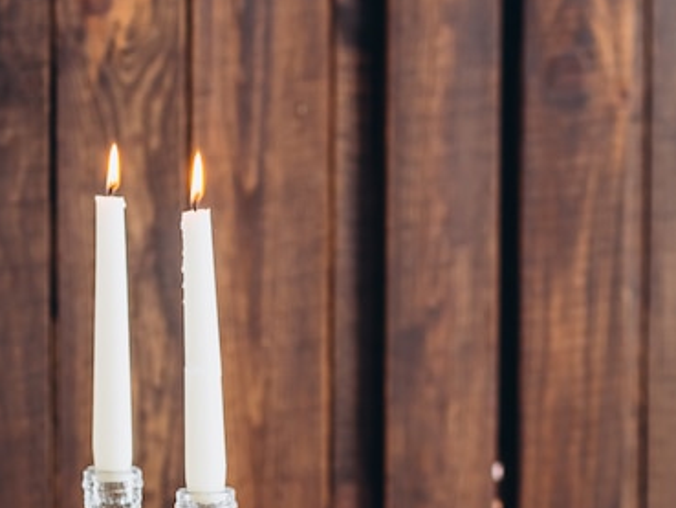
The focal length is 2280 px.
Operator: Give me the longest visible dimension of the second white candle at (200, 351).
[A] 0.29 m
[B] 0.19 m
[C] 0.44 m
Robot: [B]
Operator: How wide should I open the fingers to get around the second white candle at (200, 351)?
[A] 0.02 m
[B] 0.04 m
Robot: [A]
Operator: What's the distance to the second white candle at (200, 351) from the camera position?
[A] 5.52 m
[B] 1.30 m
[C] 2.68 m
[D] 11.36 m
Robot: [B]
